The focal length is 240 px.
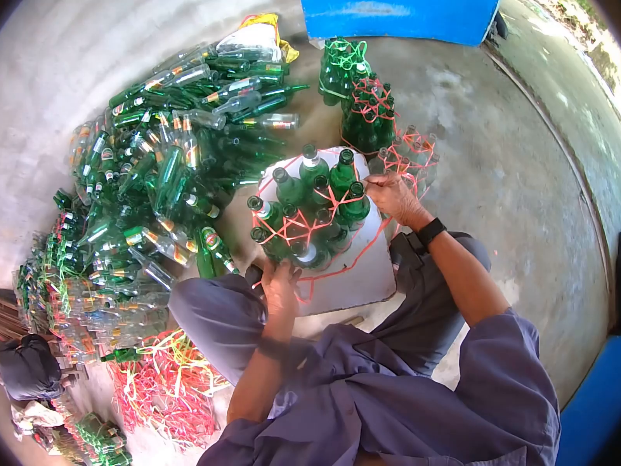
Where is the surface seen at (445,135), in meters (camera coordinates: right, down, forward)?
(0.601, -0.432, 0.875)

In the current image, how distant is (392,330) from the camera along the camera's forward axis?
428mm

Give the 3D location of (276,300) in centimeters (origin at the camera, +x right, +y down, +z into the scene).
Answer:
(-6.3, 12.7, 43.8)

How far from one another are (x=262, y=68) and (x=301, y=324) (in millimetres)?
1178

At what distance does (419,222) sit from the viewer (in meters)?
0.37

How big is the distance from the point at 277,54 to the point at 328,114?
1.401 feet

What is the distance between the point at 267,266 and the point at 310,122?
2.404 ft

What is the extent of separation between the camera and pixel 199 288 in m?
0.44

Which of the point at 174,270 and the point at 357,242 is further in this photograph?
the point at 174,270

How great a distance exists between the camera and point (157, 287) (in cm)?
88.8

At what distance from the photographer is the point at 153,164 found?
2.719ft

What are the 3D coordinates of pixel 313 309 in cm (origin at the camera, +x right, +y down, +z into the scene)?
(1.0, 20.5, 62.3)

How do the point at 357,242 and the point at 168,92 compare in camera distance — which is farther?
the point at 168,92

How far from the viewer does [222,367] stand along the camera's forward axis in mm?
413

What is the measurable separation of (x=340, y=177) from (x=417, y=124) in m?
0.70

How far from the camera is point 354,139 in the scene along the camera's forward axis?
0.77 m

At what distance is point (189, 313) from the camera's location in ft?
1.31

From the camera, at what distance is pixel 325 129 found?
0.97m

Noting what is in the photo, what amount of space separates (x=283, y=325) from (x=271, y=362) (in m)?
0.07

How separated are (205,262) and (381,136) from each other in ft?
2.62
